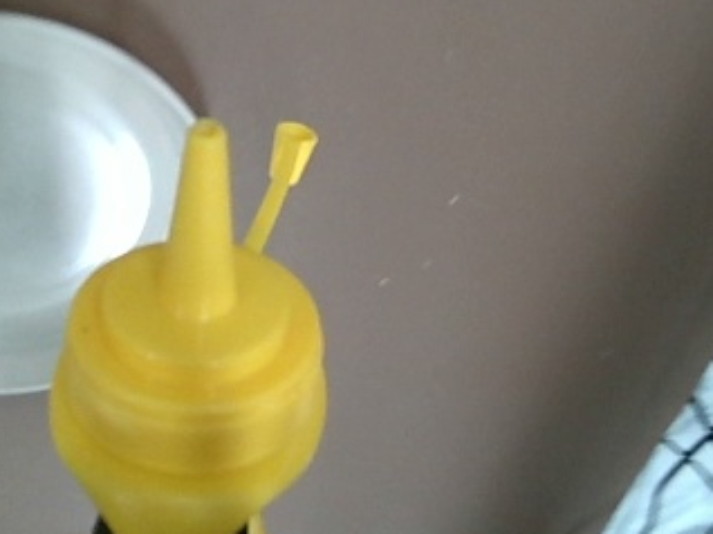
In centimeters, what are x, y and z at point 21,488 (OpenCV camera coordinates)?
(-19.4, 12.8, 49.3)

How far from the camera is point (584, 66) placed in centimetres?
40.4

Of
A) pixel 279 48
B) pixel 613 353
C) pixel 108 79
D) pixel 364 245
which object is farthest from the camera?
pixel 613 353

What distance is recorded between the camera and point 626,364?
55.5 centimetres

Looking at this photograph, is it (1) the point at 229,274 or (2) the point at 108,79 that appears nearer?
(1) the point at 229,274

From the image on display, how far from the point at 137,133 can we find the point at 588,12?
0.666 ft

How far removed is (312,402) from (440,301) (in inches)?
13.74

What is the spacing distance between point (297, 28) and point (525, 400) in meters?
0.297

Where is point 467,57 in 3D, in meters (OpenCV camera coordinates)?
(0.048, -0.093, 0.385)

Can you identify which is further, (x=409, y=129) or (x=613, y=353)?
(x=613, y=353)

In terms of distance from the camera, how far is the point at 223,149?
0.394 feet

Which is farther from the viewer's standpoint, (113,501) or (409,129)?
(409,129)

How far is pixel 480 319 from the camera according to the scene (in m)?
0.498

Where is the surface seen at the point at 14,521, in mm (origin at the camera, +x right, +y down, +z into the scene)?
(-205, 153, 510)

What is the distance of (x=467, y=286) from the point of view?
478 millimetres

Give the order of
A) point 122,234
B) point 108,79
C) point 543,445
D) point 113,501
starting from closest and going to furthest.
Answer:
point 113,501
point 108,79
point 122,234
point 543,445

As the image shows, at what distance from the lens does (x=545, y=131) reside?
0.423 m

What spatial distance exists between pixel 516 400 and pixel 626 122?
0.195m

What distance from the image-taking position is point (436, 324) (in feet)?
1.608

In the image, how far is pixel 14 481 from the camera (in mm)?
487

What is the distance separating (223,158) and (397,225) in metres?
0.318

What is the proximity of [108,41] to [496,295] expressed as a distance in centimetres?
25.5

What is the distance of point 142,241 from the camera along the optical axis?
0.393 metres
